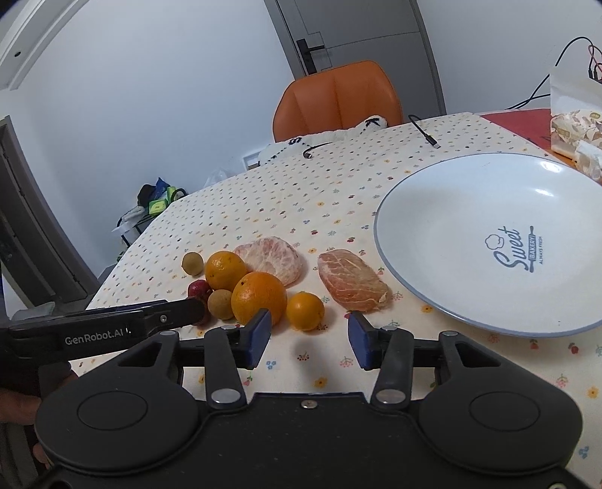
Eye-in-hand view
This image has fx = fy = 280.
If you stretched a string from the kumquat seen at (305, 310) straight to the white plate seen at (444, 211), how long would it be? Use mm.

About 147 mm.

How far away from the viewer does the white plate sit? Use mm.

About 224 mm.

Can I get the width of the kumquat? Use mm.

About 26 mm.

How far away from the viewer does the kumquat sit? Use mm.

About 181 mm.

